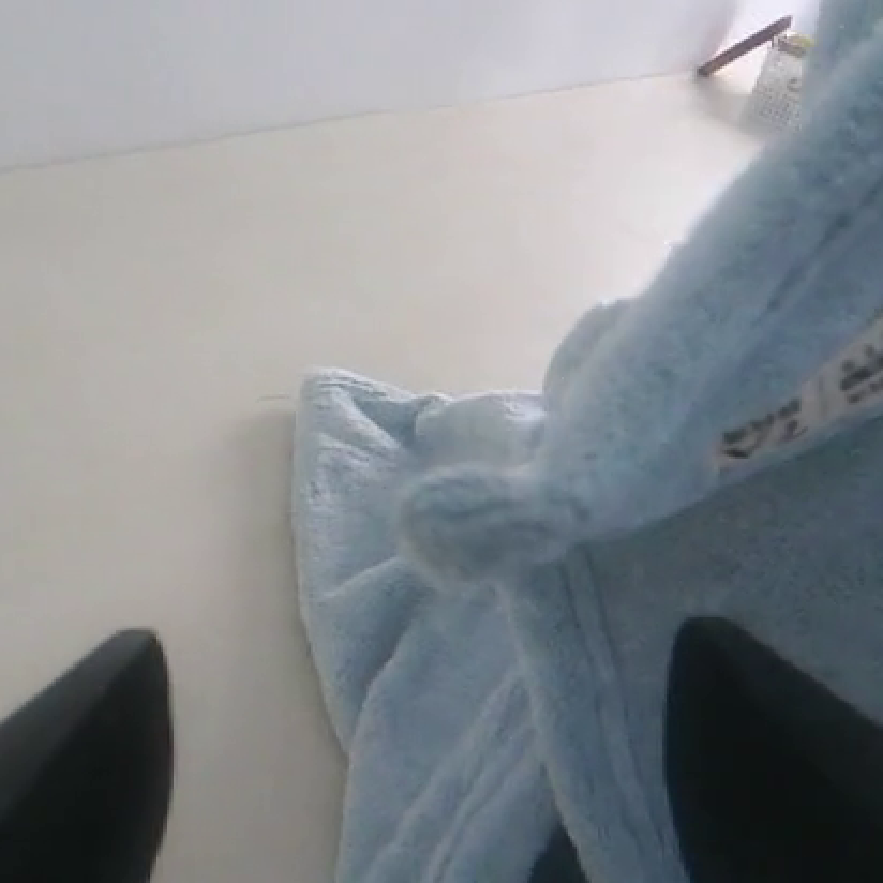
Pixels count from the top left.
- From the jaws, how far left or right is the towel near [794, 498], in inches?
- 3.3 in right.
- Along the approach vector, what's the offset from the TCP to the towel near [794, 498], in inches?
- 4.7 in.
